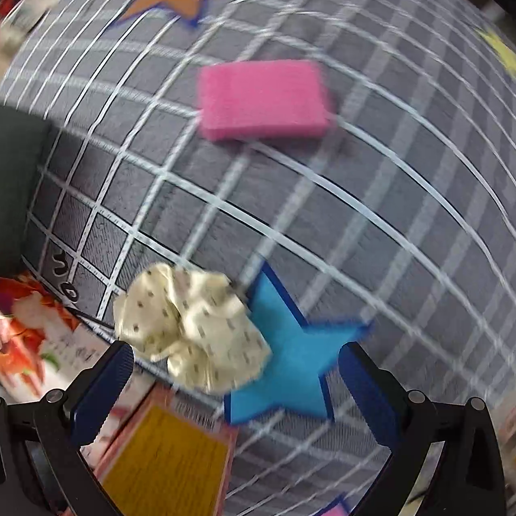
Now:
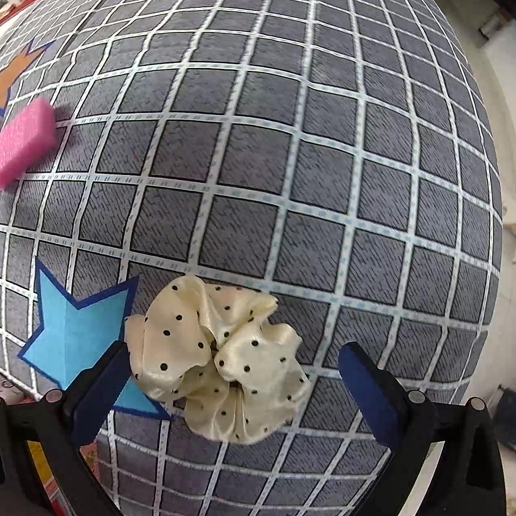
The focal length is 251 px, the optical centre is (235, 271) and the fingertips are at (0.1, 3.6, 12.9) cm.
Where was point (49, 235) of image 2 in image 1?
[294, 245]
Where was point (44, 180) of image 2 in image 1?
[298, 172]
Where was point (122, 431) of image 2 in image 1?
[282, 426]
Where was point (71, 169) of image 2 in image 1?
[343, 186]
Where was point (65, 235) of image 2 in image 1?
[319, 256]
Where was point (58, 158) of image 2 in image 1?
[323, 158]
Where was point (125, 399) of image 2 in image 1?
[305, 400]
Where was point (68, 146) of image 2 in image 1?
[342, 154]
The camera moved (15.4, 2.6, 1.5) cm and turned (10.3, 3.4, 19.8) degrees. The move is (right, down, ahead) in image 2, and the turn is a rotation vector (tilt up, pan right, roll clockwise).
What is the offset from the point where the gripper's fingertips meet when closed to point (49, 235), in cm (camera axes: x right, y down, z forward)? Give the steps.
Same point in image 1: (294, 245)
Lens distortion: too large to triangulate
Estimated depth ≈ 13.7 cm
Right of the camera ≈ -12.9 cm
Down from the camera ≈ -2.5 cm
From the fingertips = (right, down, depth) − fingertips = (-12.9, -2.5, 13.7) − (0.1, 3.6, 12.9) = (-13.0, -6.1, 0.8) cm
Between the fingers? no
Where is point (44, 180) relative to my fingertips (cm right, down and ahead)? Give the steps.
Same point in image 1: (298, 172)
Lens distortion: too large to triangulate
Estimated depth ≈ 13.6 cm
Right of the camera ≈ -14.1 cm
Down from the camera ≈ -6.8 cm
From the fingertips = (right, down, depth) − fingertips = (-14.1, -6.8, 13.6) − (0.1, 3.6, 12.9) = (-14.2, -10.4, 0.7) cm
Between the fingers? no
